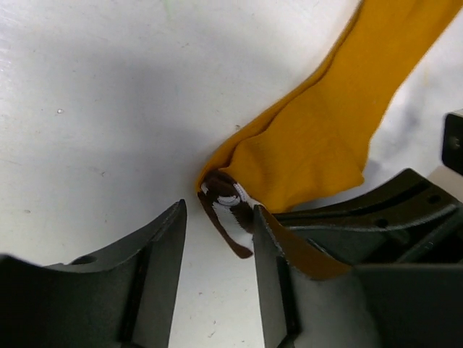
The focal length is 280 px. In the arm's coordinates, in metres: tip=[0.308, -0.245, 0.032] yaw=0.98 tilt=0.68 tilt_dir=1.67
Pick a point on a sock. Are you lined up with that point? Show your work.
Sock: at (301, 152)
Where the gripper would land if lowered vertically: (214, 205)
Offset right in the image ≈ 0.072 m
Offset up in the image ≈ 0.012 m
Image right, in the arm's axes = (cos(yaw), sin(yaw)) = (cos(0.98), sin(0.98)) = (0.557, 0.830)
Image up, in the arm's axes = (-sin(yaw), cos(yaw)) = (-0.830, 0.557)
Move = offset right · image right + offset up · image up = 0.072 · (0.557, 0.830) + 0.012 · (-0.830, 0.557) = (0.030, 0.066) m
New position = tip + move = (0.308, -0.245) + (0.030, 0.066) = (0.338, -0.179) m
Distance to move = √(0.030² + 0.066²) = 0.072 m
Lined up (within 0.02 m)? 0.072 ≥ 0.02, so no
